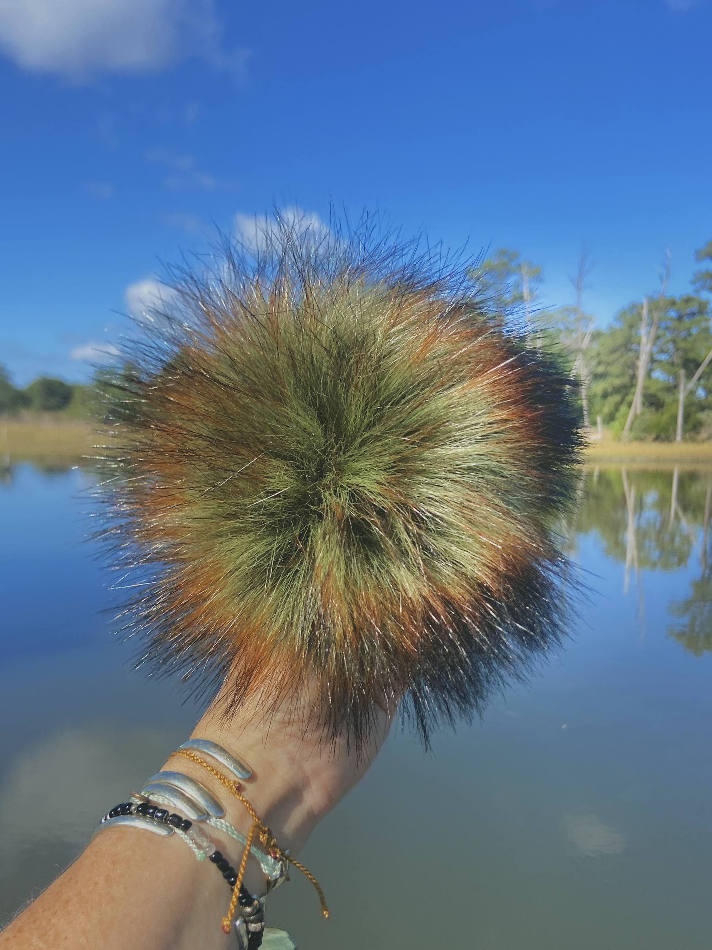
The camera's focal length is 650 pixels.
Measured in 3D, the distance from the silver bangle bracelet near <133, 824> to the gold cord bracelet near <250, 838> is 4.1cm.
